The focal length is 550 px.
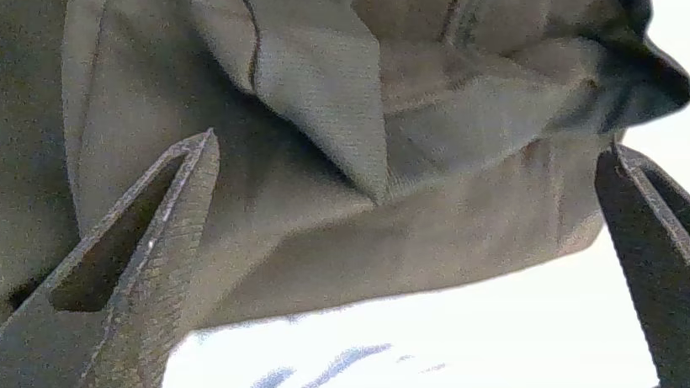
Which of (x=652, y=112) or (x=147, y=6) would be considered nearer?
(x=147, y=6)

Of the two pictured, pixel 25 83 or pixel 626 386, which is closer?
pixel 25 83

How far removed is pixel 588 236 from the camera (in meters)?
0.484

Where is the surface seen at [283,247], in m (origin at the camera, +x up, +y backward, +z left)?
(-0.032, -0.328, 0.037)

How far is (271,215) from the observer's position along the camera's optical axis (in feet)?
0.765

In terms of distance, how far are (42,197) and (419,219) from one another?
235mm

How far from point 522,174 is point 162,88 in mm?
298

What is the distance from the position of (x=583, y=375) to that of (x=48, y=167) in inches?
24.86

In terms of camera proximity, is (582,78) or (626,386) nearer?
(582,78)

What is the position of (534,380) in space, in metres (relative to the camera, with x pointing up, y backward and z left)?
(-0.194, -0.572, -0.199)

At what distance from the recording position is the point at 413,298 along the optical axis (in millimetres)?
410

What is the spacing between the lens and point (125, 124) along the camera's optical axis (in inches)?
8.42

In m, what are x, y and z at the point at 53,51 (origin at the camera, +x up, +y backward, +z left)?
(0.058, -0.224, 0.119)

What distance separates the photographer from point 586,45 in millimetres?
404

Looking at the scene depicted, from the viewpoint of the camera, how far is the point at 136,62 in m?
0.219

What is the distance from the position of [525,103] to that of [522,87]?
0.013m

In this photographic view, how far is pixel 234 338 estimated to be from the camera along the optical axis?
314 mm

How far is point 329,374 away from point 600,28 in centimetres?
32.4

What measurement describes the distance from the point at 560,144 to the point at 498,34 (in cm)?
13.4

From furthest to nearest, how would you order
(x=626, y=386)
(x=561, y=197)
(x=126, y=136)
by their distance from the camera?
1. (x=626, y=386)
2. (x=561, y=197)
3. (x=126, y=136)

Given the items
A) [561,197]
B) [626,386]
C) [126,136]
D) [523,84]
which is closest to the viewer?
[126,136]

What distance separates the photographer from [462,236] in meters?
0.409

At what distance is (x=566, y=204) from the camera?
0.462 m
